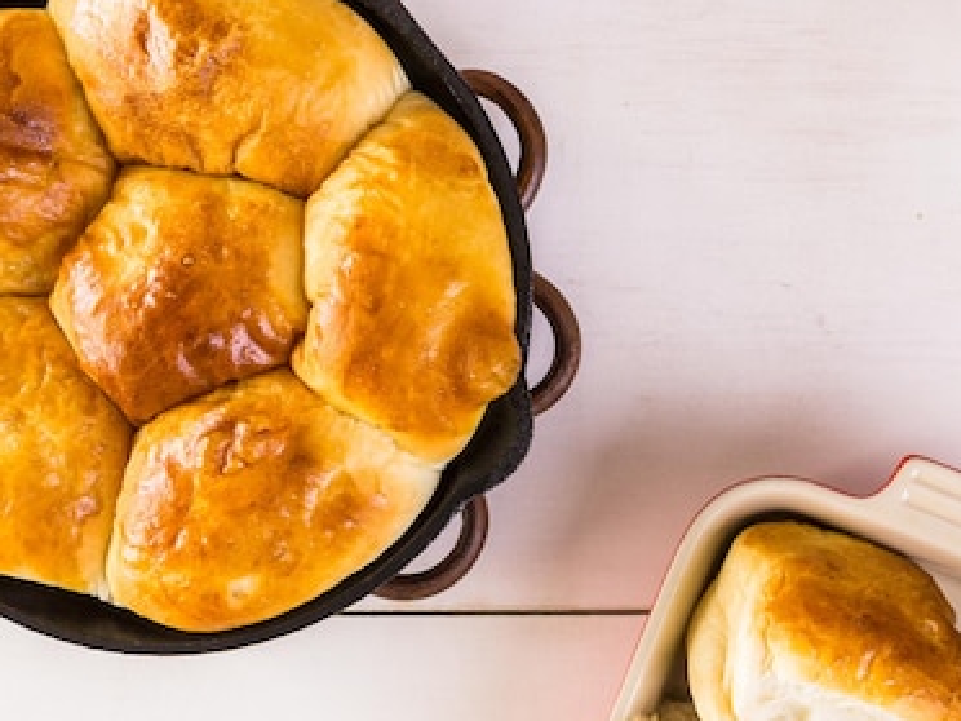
the golden brown dinner roll at (409, 282) z-depth (metres): 0.715
the golden brown dinner roll at (409, 282) distance from the spot at pixel (450, 370) (metres): 0.028
camera range to the spot at pixel (889, 621) (metres): 0.763
depth of the spot at pixel (450, 370) (metres): 0.719
depth to the spot at pixel (213, 531) (metres): 0.710
Distance (the spot at pixel (213, 531), the spot at pixel (368, 37)) (metres): 0.151
distance camera to the spot at pixel (368, 37) (metres): 0.733
